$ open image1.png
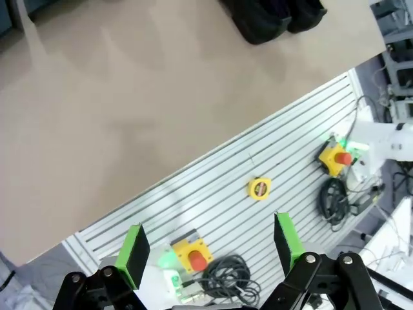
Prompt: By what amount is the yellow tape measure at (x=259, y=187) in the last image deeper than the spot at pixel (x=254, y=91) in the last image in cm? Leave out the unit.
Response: 16.6

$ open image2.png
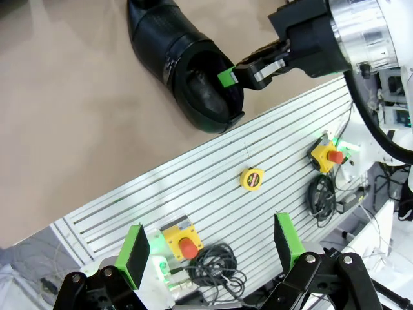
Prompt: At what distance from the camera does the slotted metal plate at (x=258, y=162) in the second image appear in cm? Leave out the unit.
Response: 63.0

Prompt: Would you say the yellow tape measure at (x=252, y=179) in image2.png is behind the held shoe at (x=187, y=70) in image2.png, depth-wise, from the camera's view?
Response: Yes.

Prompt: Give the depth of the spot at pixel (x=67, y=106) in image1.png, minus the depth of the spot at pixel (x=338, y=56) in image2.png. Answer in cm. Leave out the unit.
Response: 14.0

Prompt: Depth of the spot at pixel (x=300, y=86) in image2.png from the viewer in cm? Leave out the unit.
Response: 46.8

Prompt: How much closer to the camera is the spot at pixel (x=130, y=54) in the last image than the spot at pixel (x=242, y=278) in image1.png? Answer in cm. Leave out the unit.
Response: 28.6

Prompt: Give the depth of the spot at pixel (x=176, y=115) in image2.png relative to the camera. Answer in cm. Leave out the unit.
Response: 38.2

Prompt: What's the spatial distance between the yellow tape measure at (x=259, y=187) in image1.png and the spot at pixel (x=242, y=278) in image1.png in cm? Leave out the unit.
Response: 27.5

